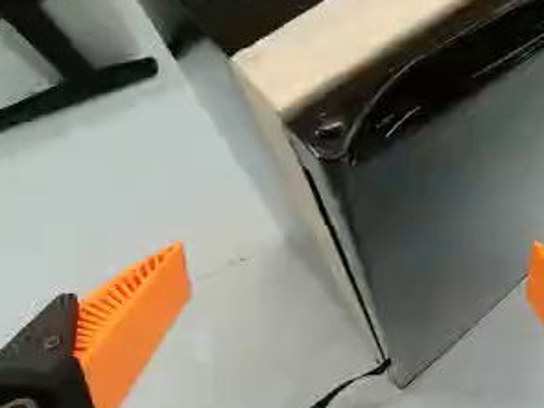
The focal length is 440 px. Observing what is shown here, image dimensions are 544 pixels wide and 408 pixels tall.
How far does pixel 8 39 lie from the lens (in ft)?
4.382

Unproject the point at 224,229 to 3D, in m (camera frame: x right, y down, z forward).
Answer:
(-0.108, 0.058, 1.113)

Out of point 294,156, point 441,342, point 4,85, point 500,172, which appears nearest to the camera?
point 294,156

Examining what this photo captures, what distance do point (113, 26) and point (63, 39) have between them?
0.155m

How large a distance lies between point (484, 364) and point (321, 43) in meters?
0.819

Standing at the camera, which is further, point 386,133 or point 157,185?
point 157,185

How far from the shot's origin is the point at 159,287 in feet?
0.569

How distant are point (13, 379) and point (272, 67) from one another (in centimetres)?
15.1

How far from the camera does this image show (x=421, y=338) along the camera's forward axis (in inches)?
23.66

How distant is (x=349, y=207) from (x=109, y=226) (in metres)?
1.078

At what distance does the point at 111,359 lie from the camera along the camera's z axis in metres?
0.145

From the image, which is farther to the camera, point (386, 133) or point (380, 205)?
point (380, 205)

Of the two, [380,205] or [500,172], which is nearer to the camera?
[380,205]

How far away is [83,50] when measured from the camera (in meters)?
1.377

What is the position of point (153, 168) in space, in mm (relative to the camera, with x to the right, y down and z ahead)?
(-307, -99, 1263)

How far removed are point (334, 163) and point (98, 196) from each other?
1174 millimetres

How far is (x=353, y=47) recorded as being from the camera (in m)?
0.203

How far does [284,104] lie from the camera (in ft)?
0.660

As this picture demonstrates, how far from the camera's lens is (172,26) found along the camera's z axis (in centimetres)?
34.2

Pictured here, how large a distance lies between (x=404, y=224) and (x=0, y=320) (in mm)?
1152

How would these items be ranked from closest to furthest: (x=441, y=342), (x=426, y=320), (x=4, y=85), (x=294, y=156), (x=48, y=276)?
(x=294, y=156) < (x=426, y=320) < (x=441, y=342) < (x=48, y=276) < (x=4, y=85)

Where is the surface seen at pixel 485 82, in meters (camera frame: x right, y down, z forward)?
(0.107, -0.061, 0.201)

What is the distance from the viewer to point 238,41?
0.755ft
